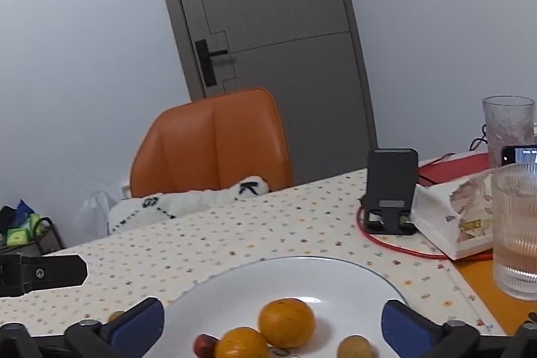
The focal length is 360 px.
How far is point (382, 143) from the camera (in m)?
1.734
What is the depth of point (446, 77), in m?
0.991
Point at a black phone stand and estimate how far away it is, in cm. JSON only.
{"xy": [393, 168], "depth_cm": 42.1}
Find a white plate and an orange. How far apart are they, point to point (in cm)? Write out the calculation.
White plate: pixel (346, 297), depth ≈ 28.4 cm
Orange: pixel (288, 320), depth ≈ 25.0 cm
Offset across the image ≈ 5.0 cm
Depth offset = 28.4 - 25.0 = 3.4 cm
Distance = sqrt(offset across the image^2 + depth offset^2) = sqrt(5.0^2 + 3.4^2) = 6.0 cm
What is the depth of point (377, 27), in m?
1.355
